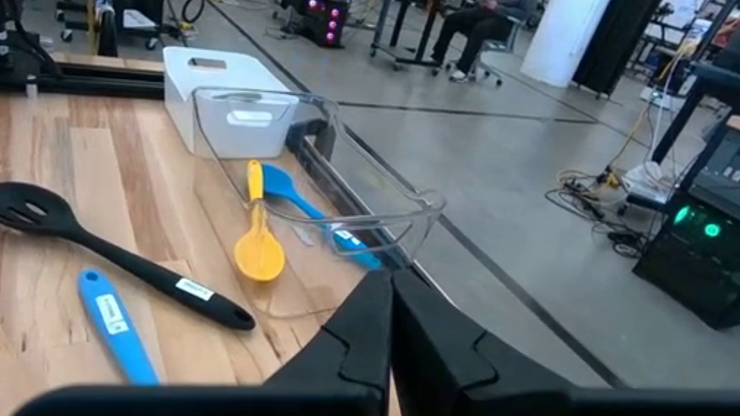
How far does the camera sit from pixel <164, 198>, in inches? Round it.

approximately 19 in

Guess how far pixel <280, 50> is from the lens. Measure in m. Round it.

approximately 4.55 m

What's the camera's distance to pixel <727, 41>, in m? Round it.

approximately 3.01 m

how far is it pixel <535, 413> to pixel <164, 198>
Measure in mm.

approximately 501 mm

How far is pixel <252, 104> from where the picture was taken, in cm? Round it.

approximately 57 cm

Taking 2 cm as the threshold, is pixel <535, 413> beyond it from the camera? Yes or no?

yes

